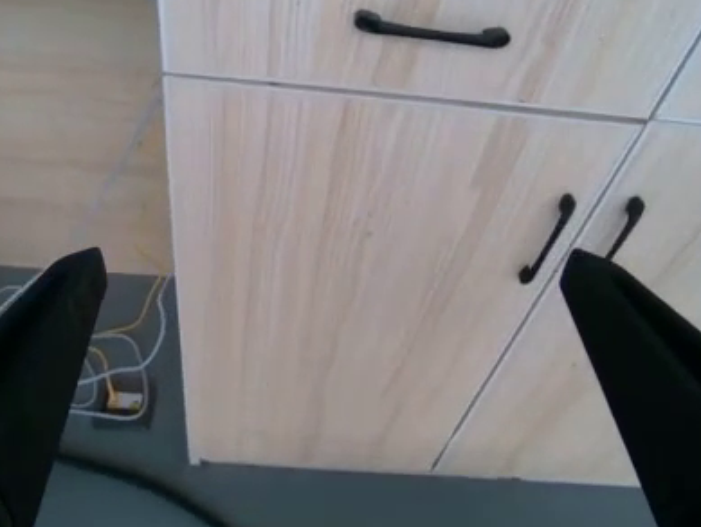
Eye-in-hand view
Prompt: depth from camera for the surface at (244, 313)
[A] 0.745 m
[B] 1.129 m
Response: A

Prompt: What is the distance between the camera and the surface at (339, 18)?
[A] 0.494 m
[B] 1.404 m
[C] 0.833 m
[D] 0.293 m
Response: A

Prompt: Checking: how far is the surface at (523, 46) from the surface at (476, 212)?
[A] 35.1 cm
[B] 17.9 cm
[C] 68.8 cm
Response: B

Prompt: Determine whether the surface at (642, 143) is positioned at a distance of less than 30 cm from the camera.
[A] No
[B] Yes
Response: A

